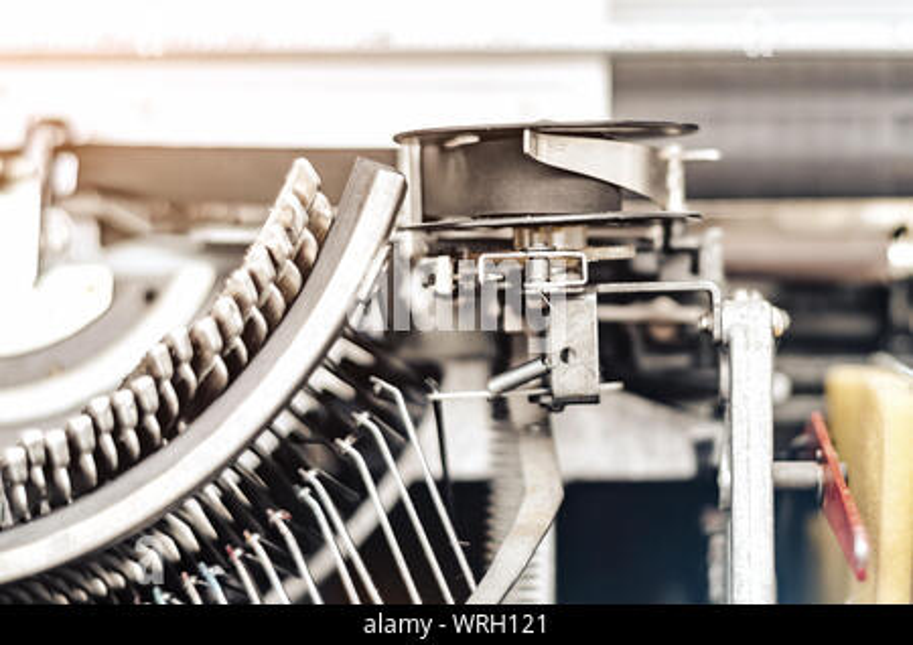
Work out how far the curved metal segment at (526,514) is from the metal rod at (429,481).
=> Looks like 0.7 inches.
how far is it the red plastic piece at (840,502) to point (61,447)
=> Best guess: 5.0 inches.
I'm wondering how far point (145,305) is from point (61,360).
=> Roughly 0.9 inches.
